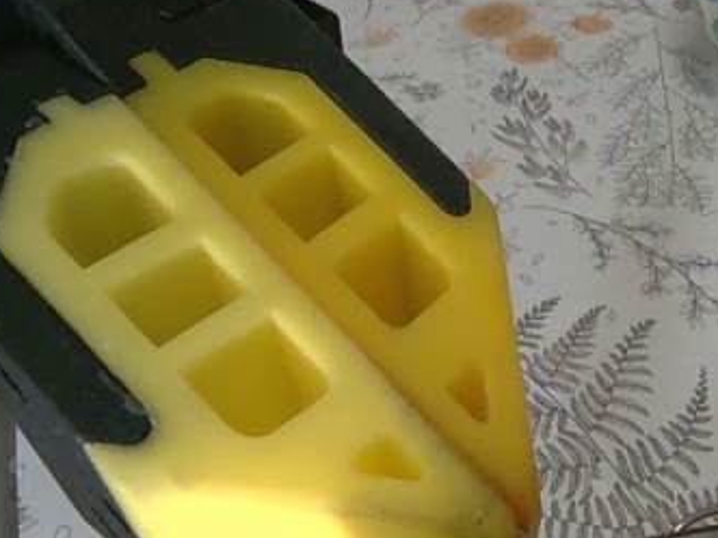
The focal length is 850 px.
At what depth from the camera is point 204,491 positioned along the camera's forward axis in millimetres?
75

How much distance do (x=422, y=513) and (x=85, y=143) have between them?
5.1cm

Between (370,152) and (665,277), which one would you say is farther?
(665,277)

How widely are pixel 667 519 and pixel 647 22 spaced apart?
0.303 meters

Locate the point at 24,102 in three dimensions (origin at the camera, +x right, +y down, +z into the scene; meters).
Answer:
(-0.035, -0.018, 0.099)

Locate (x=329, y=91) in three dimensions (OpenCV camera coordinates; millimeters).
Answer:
(-3, -21, 103)

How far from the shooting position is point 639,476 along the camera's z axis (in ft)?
0.847

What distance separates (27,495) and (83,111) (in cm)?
24.8

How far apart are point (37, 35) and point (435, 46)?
386 mm

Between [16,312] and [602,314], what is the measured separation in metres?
0.259

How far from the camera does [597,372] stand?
0.955 ft

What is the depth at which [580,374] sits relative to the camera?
29.3cm

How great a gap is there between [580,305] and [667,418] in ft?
0.198

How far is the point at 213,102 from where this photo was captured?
0.100m

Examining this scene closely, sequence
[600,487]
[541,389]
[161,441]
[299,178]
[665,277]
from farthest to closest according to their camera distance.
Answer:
[665,277], [541,389], [600,487], [299,178], [161,441]

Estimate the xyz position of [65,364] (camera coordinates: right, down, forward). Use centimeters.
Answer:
(-2.6, 0.9, 8.0)

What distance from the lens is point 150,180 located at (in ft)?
0.304

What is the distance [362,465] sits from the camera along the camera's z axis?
0.259 feet

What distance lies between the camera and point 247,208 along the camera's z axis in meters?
0.093

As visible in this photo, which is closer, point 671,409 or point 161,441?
point 161,441

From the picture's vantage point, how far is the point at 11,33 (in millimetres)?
107

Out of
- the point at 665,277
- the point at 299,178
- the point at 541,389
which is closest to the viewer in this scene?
the point at 299,178
